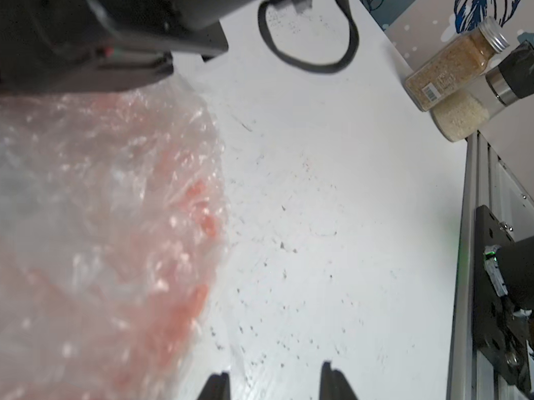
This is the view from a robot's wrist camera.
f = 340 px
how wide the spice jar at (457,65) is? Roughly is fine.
5 cm
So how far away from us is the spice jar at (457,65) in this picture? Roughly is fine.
41 cm
